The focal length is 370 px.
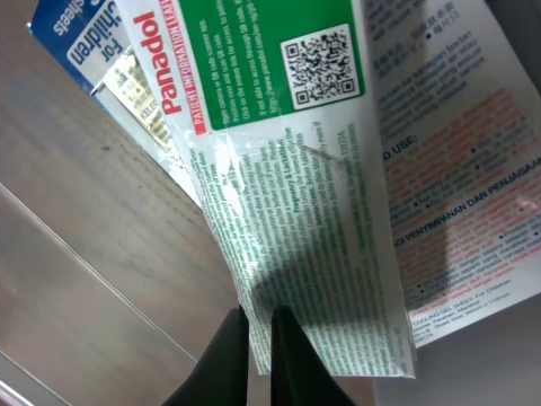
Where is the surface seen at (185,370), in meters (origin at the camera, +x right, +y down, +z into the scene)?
(-0.049, 0.096, 0.207)

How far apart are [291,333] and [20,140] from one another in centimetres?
14.9

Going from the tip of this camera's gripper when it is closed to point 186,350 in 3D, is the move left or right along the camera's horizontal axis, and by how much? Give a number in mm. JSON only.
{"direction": "left", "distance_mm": 43}

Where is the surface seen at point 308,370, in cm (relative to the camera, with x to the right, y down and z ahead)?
(0.6, 2.9, 6.3)

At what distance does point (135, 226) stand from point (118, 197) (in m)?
0.015

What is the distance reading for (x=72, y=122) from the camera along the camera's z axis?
0.149m

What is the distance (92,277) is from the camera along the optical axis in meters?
0.186

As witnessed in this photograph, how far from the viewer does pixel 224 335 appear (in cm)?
7.5

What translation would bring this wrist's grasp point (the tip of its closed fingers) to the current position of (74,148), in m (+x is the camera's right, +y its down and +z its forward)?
(-0.081, -0.058, 0.059)

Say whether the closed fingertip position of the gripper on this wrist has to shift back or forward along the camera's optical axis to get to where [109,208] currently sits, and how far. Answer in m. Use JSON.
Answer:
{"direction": "forward", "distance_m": 0.071}

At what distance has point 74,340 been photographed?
0.688 feet

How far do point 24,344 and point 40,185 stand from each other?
0.118m

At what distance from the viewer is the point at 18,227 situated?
0.585ft

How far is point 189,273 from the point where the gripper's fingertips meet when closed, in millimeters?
88

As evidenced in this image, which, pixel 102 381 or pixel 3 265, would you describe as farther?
pixel 102 381

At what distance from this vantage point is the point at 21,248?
0.184 meters

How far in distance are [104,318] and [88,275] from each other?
2.9 centimetres

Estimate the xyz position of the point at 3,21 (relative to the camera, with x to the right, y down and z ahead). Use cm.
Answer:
(-10.2, -6.9, 13.4)

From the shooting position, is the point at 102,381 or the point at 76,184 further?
the point at 102,381

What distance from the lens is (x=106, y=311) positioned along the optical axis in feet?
0.642

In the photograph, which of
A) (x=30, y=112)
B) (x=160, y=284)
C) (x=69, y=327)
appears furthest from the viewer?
(x=69, y=327)

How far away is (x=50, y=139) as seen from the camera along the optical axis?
154mm

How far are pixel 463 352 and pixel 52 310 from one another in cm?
21.5

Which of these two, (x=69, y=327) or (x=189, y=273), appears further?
(x=69, y=327)

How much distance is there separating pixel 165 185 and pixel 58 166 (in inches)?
1.99

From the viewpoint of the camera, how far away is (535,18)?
0.368 ft

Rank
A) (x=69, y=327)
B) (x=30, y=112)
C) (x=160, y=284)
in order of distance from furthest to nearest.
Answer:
(x=69, y=327)
(x=160, y=284)
(x=30, y=112)
